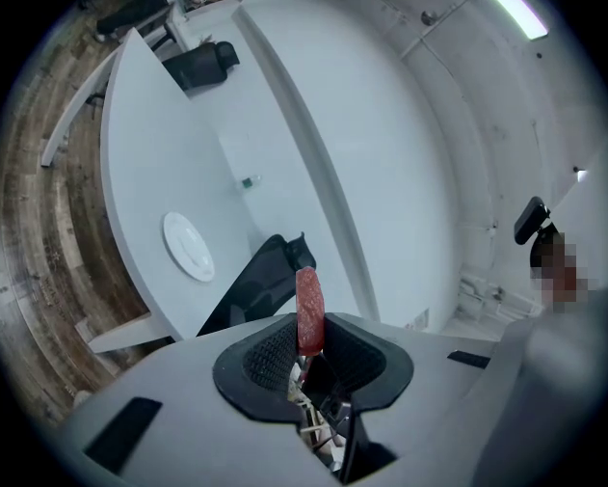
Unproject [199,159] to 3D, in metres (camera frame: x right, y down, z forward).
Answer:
(-0.441, -0.354, 0.491)

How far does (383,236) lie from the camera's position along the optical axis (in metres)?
1.125

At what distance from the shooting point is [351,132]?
935 mm

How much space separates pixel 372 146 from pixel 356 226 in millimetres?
675

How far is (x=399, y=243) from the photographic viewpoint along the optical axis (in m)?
1.165

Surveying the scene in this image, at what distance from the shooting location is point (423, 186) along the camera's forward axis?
3.647ft

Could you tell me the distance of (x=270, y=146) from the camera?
3.275 feet

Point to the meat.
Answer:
(308, 309)

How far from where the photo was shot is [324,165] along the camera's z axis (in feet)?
3.526

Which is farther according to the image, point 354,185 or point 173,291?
point 354,185

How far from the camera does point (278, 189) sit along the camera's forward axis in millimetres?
1069

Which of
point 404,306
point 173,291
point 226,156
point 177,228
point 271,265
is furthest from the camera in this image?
point 404,306

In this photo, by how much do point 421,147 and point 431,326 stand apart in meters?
2.327

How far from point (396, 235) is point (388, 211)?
0.229 m

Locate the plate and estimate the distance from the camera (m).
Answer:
[189, 247], 0.279 m

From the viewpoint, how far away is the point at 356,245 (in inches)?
47.07

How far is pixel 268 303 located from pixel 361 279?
0.886m

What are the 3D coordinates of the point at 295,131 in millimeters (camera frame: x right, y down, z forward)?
(-72, -903, 1006)

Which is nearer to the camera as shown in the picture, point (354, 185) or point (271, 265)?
point (271, 265)
